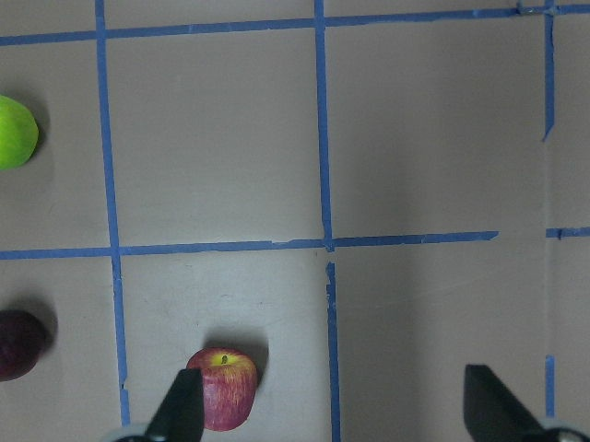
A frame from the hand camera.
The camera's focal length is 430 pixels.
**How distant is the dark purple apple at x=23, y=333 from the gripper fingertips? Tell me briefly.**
roughly 41.8 cm

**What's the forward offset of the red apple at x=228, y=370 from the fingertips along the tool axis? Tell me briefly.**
24.8 cm in the pointing direction.

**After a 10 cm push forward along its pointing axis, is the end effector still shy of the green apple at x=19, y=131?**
yes

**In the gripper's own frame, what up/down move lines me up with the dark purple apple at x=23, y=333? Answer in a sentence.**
You'd move 9.1 cm down.

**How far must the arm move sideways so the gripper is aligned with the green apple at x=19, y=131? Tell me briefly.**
Should be 29.8 cm left.

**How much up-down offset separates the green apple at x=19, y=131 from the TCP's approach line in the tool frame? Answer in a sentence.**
Moving 11.9 cm up aligns it.

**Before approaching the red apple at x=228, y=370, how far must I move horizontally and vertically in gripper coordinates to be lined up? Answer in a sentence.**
Go 8.3 cm left and 11.7 cm down.

